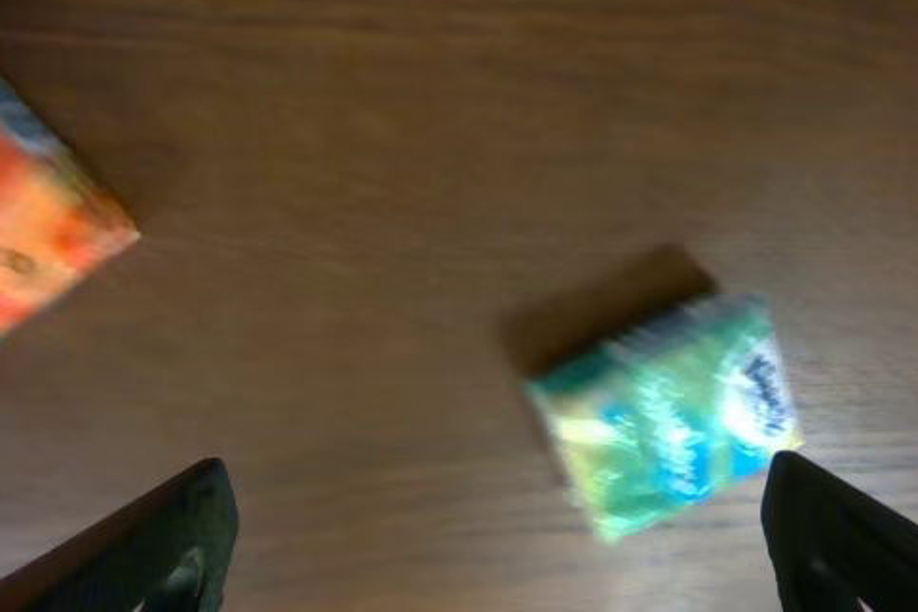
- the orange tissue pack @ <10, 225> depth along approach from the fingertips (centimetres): 6
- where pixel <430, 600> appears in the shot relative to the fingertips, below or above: below
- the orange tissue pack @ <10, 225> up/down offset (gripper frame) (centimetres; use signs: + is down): -2
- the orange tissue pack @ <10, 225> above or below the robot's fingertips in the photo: above
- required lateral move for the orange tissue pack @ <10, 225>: left
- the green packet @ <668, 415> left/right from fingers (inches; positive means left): -2
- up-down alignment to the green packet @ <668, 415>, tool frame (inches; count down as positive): 2
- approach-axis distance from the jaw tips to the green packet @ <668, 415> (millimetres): 76
